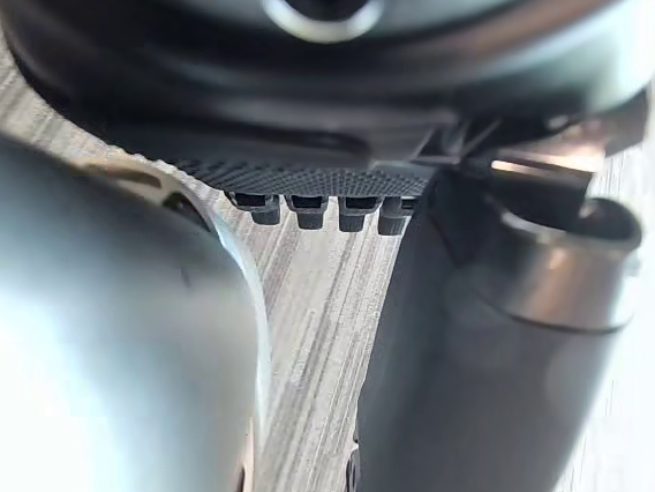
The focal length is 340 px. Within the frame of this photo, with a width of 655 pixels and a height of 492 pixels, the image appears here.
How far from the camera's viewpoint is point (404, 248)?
0.210 ft

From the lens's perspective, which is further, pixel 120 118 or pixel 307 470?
pixel 307 470

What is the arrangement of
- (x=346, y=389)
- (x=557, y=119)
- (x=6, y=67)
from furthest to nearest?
(x=346, y=389), (x=6, y=67), (x=557, y=119)

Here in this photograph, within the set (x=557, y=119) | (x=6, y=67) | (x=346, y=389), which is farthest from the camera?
(x=346, y=389)

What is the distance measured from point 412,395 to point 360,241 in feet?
2.220

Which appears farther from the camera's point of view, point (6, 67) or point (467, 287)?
point (6, 67)

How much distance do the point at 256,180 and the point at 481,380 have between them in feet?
0.210

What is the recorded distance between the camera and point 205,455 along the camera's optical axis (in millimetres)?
63

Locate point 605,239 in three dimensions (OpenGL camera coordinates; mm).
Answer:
(35, 1, -42)

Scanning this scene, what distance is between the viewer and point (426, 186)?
6.4cm

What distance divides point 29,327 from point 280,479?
683mm

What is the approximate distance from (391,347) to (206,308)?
37 millimetres

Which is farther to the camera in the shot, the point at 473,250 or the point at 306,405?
the point at 306,405

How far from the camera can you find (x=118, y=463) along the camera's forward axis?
0.155 feet

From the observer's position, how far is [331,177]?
8.1 centimetres

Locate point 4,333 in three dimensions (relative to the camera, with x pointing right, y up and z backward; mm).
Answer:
(-39, -11, -42)

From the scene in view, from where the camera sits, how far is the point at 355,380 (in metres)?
0.684

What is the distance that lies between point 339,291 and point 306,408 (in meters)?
0.231

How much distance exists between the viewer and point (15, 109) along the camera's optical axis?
50.3 centimetres

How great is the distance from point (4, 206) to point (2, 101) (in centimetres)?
63.9

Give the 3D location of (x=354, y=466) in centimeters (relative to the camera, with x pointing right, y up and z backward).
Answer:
(0.6, -5.3, -7.9)

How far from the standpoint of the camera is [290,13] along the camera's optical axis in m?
0.040

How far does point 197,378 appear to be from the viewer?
0.204 ft
